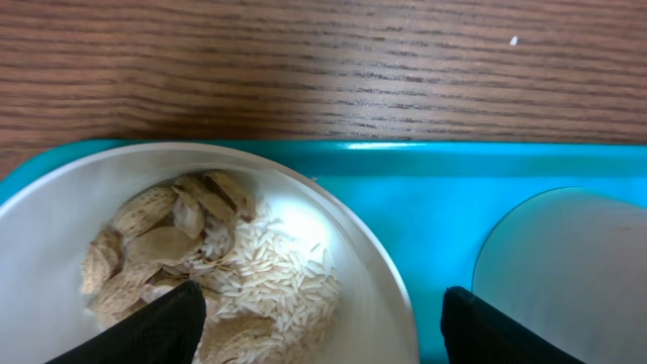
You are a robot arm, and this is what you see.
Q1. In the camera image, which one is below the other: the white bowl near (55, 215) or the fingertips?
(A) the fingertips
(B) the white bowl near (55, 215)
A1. A

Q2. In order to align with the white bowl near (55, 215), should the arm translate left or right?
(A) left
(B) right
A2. A

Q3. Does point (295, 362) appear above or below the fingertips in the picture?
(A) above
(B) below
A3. B

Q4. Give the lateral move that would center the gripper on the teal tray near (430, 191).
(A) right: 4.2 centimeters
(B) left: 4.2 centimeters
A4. A

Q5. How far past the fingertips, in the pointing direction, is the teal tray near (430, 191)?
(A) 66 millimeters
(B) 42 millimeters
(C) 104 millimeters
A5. B

